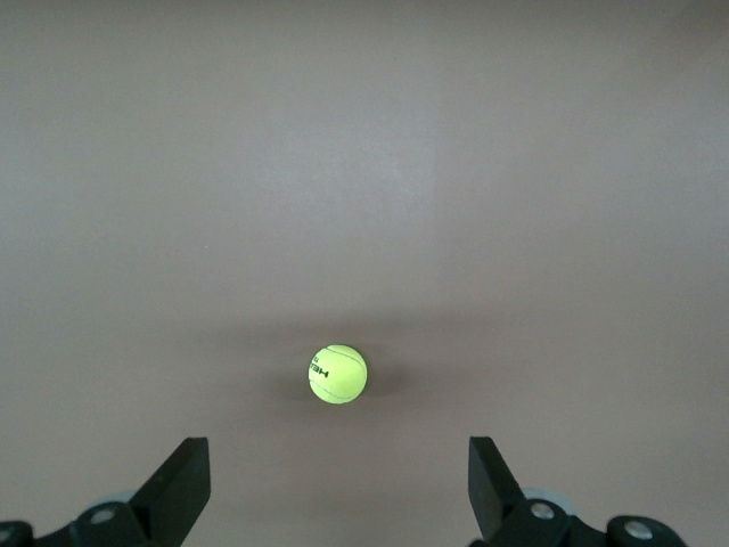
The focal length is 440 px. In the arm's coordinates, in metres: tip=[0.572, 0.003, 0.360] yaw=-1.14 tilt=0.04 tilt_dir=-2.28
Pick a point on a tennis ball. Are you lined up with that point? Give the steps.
Tennis ball: at (337, 369)
Going straight down, the gripper lands at: (354, 291)
Error right in the picture ≈ -0.019 m
Error up in the picture ≈ -0.074 m
Picture right, in the arm's axes = (cos(yaw), sin(yaw)) = (cos(-1.14), sin(-1.14)) = (0.418, -0.909)
Picture up, in the arm's axes = (-sin(yaw), cos(yaw)) = (0.909, 0.418)
Move = error right · picture right + error up · picture up = -0.019 · (0.418, -0.909) + (-0.074) · (0.909, 0.418) = (-0.075, -0.014) m
Target = tip + move = (0.572, 0.003) + (-0.075, -0.014) = (0.497, -0.011) m
Length of the move = √((-0.075)² + (-0.014)²) = 0.076 m
Lined up (within 0.02 m)? 0.076 ≥ 0.02, so no
